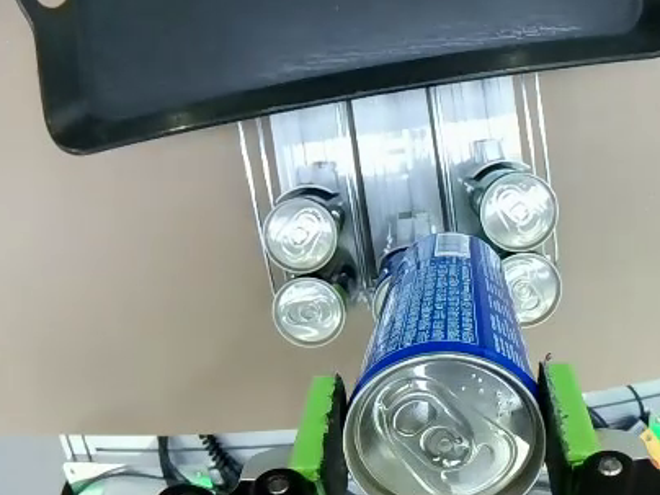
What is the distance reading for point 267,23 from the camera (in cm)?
34.3

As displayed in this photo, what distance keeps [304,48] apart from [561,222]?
0.289m

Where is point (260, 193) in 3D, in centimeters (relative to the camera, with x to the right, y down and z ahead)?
(-6.3, -4.8, 52.9)

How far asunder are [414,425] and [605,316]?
0.449 metres

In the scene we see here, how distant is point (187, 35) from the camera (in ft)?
1.145

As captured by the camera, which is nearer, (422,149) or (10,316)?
(422,149)

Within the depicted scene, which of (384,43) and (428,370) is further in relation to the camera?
(384,43)

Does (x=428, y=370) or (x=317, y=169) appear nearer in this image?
(x=428, y=370)

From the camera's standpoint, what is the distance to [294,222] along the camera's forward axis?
0.401 metres

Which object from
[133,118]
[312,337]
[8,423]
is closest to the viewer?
[133,118]

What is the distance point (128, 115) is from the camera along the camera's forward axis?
366 mm

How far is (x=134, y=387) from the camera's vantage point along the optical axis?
58.7 centimetres

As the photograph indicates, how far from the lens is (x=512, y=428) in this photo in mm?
126

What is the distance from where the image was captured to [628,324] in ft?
1.672

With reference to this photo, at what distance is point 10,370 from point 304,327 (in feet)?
1.352

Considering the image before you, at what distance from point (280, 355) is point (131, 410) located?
7.24 inches

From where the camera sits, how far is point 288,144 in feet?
1.676

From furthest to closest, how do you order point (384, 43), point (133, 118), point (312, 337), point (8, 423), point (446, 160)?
point (8, 423) → point (446, 160) → point (312, 337) → point (133, 118) → point (384, 43)

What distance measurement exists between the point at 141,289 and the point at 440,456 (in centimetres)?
48.3

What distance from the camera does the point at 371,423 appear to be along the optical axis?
0.133 metres

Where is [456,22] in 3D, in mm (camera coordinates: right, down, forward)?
(73, -135, 329)

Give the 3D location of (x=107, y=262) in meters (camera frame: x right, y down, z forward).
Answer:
(-0.223, 0.015, 0.563)

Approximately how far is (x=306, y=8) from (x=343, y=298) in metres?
0.195
